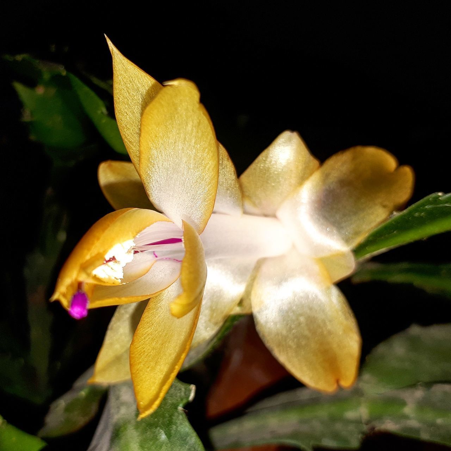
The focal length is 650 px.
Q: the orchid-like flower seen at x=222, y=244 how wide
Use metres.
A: About 0.054 metres.
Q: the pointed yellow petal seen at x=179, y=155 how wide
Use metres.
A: About 0.012 metres.
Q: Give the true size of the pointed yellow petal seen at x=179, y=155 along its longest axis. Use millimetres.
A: About 23 millimetres.
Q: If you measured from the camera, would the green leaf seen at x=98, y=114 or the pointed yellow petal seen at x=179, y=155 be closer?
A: The pointed yellow petal.
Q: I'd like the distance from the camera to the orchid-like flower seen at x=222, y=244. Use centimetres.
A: About 11.1 centimetres.
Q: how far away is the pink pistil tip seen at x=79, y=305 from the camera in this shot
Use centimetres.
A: About 10.1 centimetres.
